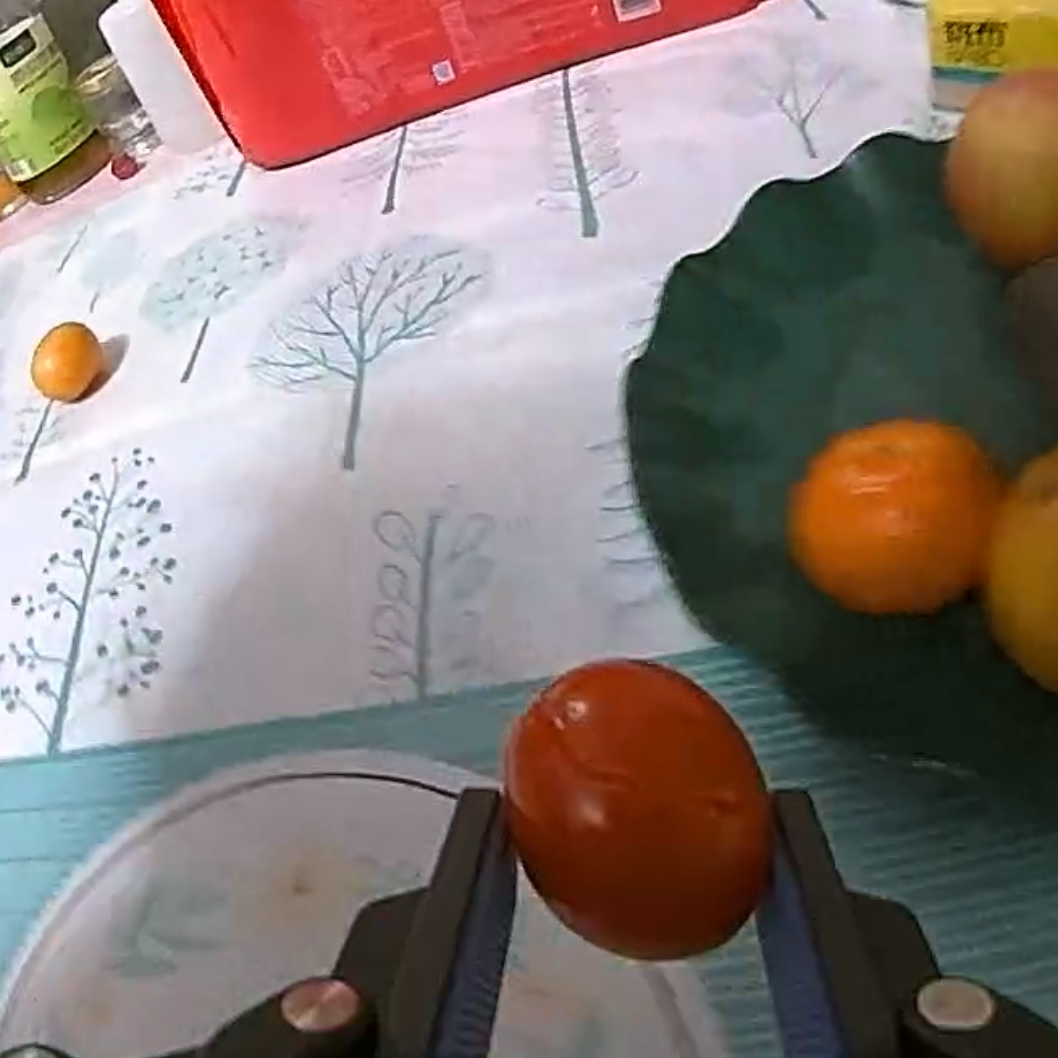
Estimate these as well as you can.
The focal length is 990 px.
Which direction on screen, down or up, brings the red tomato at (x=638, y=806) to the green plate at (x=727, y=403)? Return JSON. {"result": "up"}
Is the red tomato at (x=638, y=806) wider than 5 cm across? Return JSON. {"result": false}
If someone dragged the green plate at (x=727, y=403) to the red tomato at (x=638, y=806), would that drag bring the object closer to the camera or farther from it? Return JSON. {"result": "closer"}
